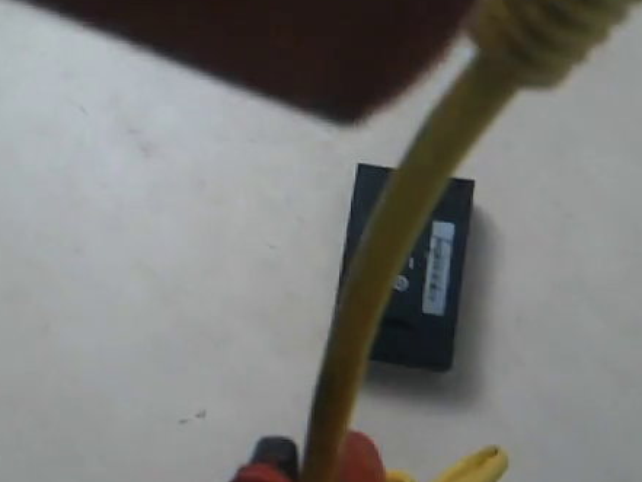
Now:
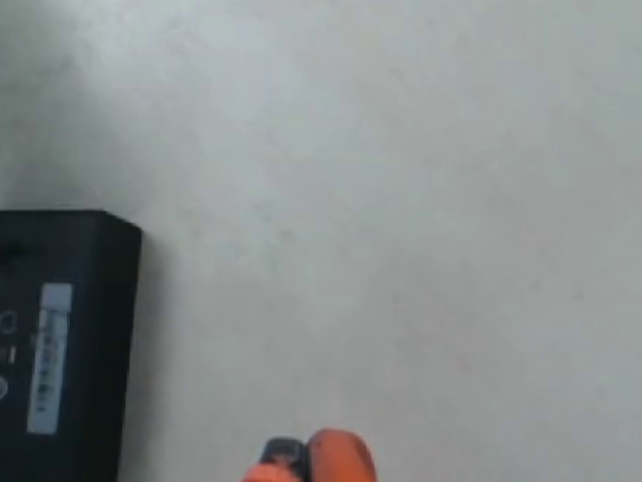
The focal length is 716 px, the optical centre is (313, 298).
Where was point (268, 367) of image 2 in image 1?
[552, 293]
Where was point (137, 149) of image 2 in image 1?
hidden
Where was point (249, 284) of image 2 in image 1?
[541, 241]
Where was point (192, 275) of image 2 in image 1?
[501, 231]
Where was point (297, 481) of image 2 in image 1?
on the gripper
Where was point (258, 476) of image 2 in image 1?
on the gripper
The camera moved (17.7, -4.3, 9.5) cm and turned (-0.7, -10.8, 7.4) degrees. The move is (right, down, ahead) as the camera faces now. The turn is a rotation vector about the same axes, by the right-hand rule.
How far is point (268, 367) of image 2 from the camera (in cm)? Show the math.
Match in image 1: (552, 293)
Lens distortion: small
With the camera's turn undone = (552, 293) rotated by (0.7, 10.8, -7.4) degrees = (710, 241)
Disparity in x = 710 - 268 = 442 px
Pixels from centre = 710 - 313 = 397 px
Depth = (focal length * move right - pixels from centre * move ahead) / disparity = (716 * 17.7 - 397 * 9.5) / 442 = (12673.2 - 3771.5) / 442 = 8901.7 / 442 = 20.1 cm
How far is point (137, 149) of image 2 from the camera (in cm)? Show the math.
Match in image 1: hidden, so can't triangulate
Estimated depth: about 22.2 cm
